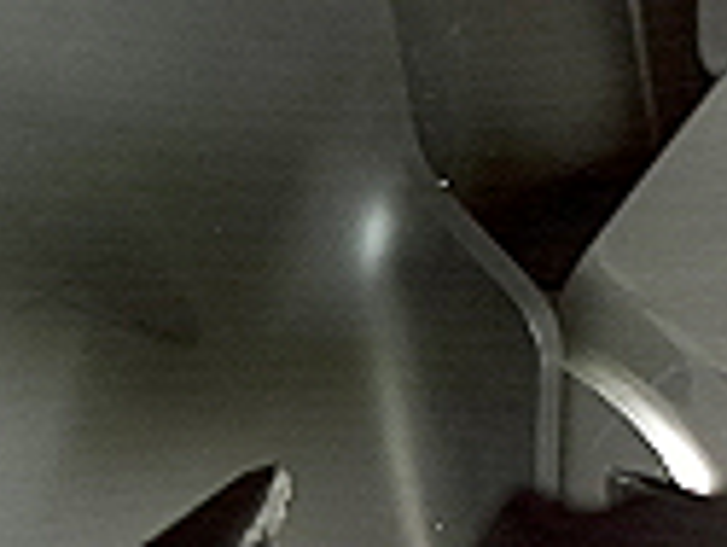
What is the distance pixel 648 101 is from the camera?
0.926 ft

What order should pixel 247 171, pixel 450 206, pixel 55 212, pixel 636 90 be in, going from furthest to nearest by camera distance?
pixel 636 90
pixel 450 206
pixel 247 171
pixel 55 212

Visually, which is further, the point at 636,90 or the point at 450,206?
the point at 636,90

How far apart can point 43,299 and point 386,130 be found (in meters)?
0.106

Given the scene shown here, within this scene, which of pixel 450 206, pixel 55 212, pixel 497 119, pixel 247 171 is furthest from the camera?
pixel 497 119

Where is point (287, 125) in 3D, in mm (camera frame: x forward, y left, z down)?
(146, 21, -41)

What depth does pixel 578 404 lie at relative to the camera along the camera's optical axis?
165 millimetres

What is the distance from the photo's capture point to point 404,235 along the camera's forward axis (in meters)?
0.163

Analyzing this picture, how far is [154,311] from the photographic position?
0.429 feet

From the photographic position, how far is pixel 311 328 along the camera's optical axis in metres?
0.157

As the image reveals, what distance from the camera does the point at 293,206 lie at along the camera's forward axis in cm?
14.9

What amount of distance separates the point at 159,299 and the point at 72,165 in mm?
37

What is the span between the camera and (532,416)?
159mm

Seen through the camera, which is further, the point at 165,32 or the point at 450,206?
the point at 450,206

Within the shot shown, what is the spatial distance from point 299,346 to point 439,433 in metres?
0.058

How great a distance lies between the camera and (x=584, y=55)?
0.258 meters

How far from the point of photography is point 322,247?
15.5 cm

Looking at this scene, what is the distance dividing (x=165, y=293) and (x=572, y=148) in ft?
0.683

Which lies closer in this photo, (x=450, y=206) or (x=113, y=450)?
(x=113, y=450)

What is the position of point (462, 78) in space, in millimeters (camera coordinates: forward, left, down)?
(219, -41, -80)

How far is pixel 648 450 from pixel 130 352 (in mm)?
146

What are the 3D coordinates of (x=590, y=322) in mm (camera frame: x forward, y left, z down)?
(162, -70, 15)

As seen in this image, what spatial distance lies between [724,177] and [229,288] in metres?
0.128
